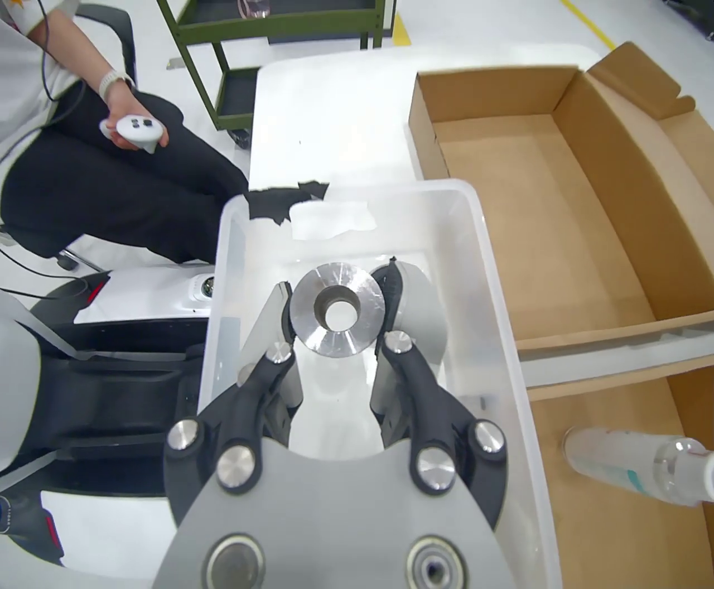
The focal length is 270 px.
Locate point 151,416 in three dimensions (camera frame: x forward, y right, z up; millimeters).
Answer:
(522, -402, -268)

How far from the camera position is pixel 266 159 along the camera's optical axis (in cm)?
35.3

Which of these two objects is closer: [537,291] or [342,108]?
[537,291]

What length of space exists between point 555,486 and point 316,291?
10.41 inches

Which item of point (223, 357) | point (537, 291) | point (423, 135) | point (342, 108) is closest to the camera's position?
point (223, 357)

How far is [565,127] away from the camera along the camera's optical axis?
1.068ft

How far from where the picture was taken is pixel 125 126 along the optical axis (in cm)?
41.0

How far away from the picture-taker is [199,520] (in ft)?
0.159

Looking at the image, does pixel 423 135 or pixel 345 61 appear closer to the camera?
pixel 423 135

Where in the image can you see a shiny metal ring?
[337,310]

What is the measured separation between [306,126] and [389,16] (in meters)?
1.580

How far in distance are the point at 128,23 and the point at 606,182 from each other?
929 millimetres

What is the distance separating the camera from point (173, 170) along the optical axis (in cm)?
51.1

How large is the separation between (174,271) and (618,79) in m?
0.813

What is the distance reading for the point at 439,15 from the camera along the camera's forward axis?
144.0 cm

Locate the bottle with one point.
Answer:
(630, 463)

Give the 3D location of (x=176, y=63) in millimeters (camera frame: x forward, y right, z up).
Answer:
(1408, -974, 1251)

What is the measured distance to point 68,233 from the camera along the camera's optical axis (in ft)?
1.554

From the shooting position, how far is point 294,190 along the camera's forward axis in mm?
204
